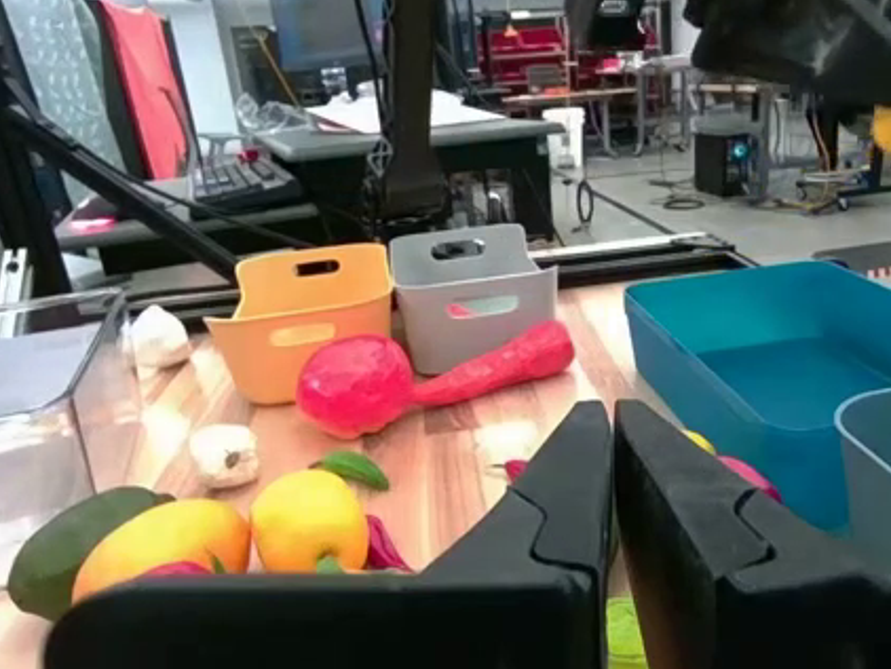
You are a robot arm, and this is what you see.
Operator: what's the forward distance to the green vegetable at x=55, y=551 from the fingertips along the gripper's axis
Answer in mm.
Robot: 159
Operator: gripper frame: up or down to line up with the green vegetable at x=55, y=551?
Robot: down
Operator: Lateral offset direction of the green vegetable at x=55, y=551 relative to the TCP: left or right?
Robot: left
